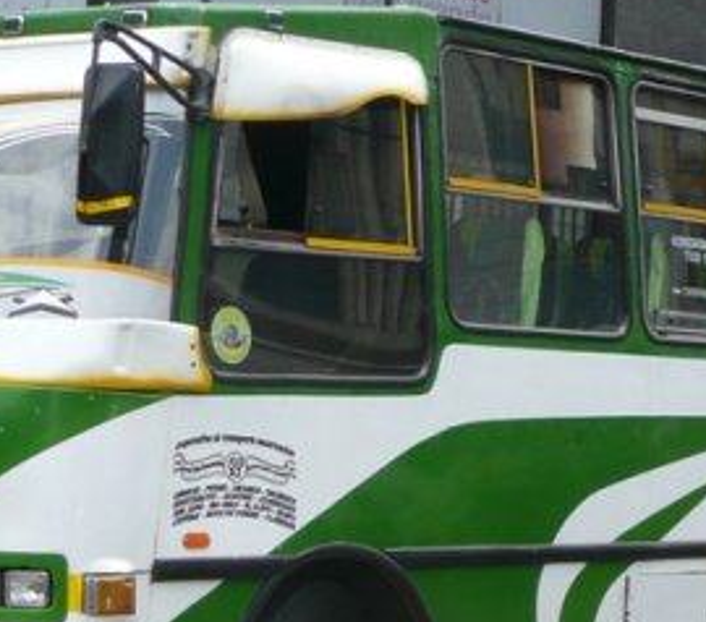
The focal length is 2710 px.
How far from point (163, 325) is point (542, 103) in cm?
215

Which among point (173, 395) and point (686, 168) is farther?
point (686, 168)

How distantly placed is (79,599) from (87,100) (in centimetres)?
145

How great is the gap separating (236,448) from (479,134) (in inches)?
65.3

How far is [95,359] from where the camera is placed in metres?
7.93

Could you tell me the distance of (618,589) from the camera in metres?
9.86

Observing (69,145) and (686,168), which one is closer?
(69,145)

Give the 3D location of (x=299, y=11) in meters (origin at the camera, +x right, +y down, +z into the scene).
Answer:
(-0.17, -0.96, 8.68)

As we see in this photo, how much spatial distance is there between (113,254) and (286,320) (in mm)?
643

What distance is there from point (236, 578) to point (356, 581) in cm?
66

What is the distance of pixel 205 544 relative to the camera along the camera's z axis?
8.14 metres

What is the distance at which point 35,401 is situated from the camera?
7.96 m

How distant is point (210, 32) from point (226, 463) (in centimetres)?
134

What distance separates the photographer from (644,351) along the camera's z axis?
10038mm

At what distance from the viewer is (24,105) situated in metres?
8.58

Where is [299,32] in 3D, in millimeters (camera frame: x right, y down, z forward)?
(-172, -894, 8671)

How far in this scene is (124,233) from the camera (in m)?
8.20

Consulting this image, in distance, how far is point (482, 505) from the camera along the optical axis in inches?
363

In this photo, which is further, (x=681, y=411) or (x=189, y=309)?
(x=681, y=411)

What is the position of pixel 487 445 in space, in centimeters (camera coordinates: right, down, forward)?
(46, 46, 923)

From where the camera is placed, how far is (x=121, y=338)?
26.1ft
